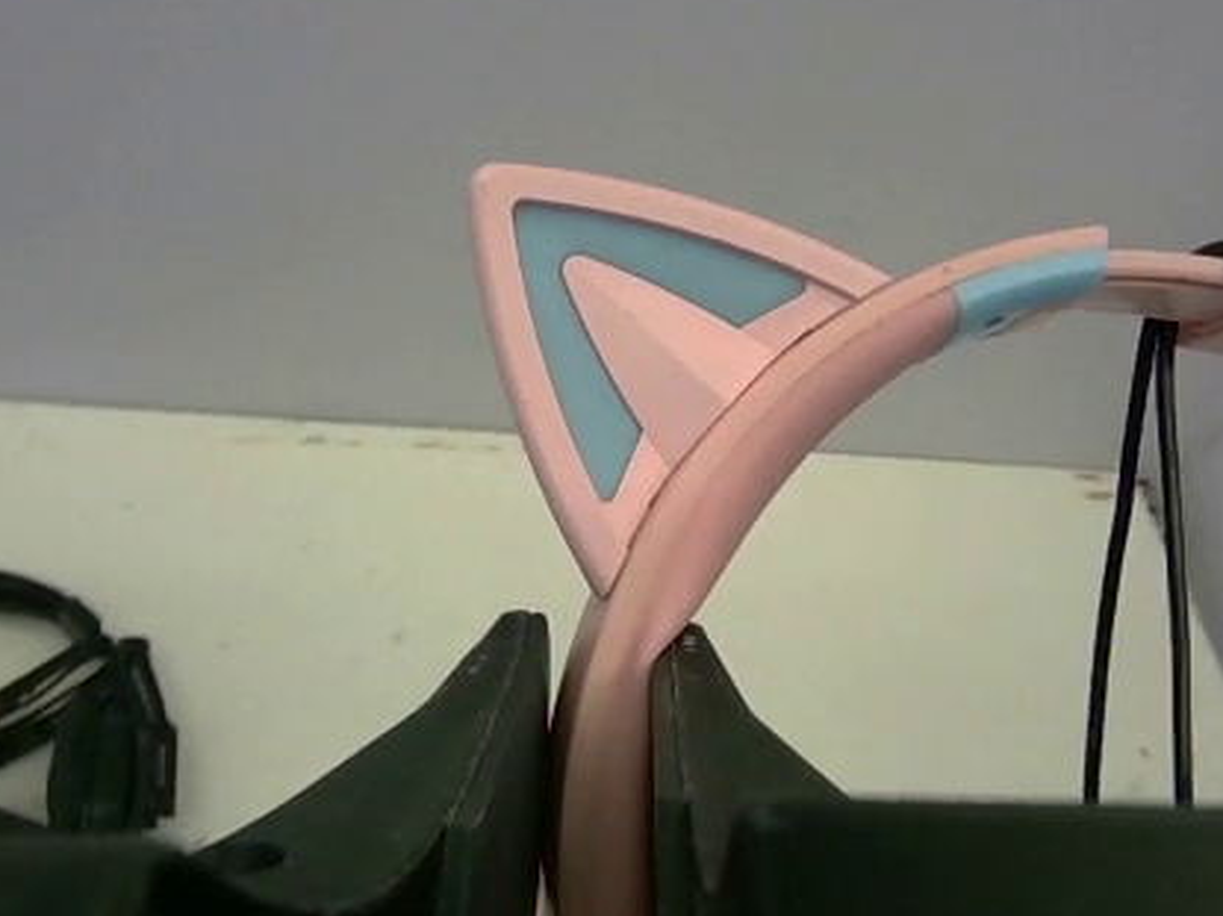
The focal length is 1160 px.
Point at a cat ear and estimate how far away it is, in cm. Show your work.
Position in the image: (640, 304)
Endpoints: (472, 191), (716, 412)
Span in pixels = √((716 - 472)² + (412 - 191)²) = 329 px
True span ≈ 4.2 cm
Depth = focal length × true span / span in pixels = 1160 × 4.2 / 329 = 14.8 cm
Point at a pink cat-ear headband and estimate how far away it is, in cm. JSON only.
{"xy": [685, 343], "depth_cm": 14.2}
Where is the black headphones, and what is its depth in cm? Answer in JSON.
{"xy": [89, 702], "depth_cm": 55.4}
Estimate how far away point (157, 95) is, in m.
0.547
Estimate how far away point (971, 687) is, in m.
0.810
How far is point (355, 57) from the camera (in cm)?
54.7
